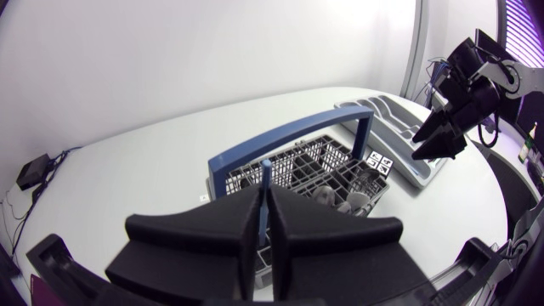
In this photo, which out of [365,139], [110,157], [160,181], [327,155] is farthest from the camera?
[110,157]

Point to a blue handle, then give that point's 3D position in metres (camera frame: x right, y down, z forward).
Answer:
[289,135], at (0.022, -0.003, 0.163)

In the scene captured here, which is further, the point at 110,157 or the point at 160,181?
the point at 110,157

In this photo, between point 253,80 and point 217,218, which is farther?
point 253,80

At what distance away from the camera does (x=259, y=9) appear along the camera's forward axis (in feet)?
1.77

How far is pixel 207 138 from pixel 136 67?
33.7cm

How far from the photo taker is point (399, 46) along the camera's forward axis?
2.898 feet

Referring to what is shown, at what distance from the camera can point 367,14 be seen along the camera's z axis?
27.05 inches

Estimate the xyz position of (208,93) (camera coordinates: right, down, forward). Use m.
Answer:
(-0.194, -0.161, 0.646)

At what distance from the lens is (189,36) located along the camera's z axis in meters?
0.51

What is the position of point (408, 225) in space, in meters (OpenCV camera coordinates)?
(0.289, 0.174, 0.276)

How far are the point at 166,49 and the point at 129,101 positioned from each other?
21.7 centimetres

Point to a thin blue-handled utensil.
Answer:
[265, 173]

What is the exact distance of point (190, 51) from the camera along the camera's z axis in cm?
53.8

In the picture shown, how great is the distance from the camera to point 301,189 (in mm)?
233

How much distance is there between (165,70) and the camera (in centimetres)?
53.7

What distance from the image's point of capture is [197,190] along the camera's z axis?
378 mm

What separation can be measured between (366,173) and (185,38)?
1.946ft

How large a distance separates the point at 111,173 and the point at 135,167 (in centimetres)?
8.4
